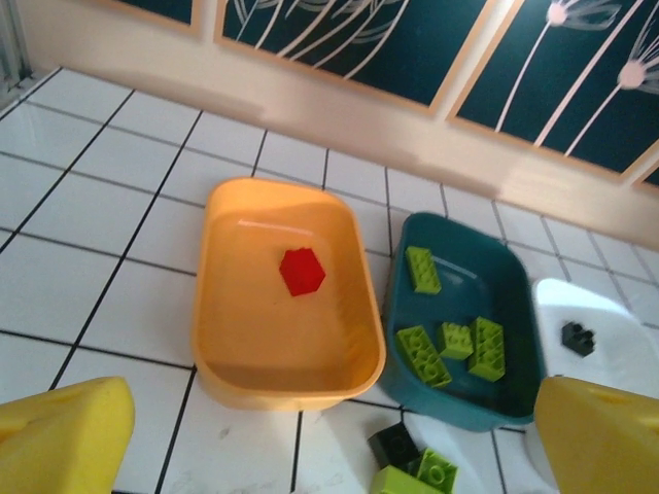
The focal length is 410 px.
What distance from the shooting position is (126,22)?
0.54 m

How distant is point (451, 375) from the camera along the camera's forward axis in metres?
0.43

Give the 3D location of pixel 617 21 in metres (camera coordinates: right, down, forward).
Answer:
(0.362, -0.285, 0.504)

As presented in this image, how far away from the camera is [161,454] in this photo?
30.7 centimetres

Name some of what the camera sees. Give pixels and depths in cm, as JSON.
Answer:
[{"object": "white tub", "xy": [613, 355], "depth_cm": 51.1}, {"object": "orange tub", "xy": [237, 340], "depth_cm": 38.4}, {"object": "teal tub", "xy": [494, 288], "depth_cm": 52.4}]

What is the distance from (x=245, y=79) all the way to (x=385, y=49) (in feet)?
0.66

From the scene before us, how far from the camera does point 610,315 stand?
51.1 cm

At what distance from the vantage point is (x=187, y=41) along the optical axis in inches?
21.62

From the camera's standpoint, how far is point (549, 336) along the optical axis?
0.52 meters

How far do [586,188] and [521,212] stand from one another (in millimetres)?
111

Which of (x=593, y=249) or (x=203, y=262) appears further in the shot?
(x=593, y=249)

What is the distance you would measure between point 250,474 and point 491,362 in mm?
271

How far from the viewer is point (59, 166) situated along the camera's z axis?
458mm

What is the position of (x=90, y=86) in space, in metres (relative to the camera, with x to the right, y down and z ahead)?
(-0.334, -0.229, 0.567)

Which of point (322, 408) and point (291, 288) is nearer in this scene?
point (322, 408)

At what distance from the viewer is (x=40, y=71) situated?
1.897ft

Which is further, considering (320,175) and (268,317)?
(320,175)

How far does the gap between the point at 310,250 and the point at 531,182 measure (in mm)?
451
